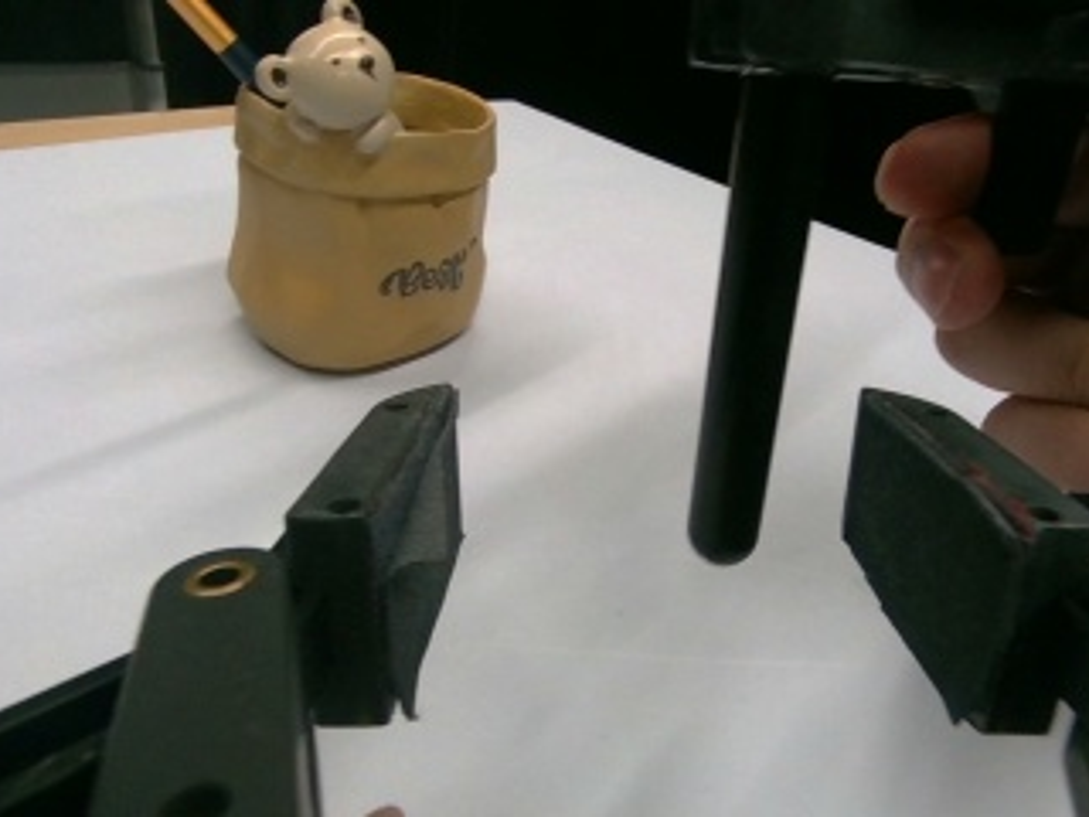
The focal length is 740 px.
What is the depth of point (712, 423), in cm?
11.1
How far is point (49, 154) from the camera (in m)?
0.34
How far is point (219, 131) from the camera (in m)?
0.41
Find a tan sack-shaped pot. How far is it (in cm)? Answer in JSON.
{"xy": [359, 257], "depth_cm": 21.7}
